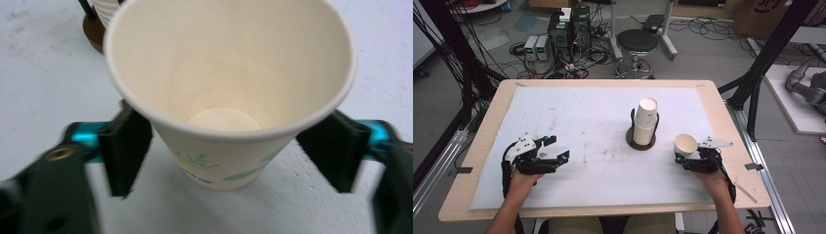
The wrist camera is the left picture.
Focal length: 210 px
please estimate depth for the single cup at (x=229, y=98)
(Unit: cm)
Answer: It's roughly 10.9 centimeters from the lens.
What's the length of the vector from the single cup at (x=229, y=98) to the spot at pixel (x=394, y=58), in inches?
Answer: Looks like 6.2 inches.
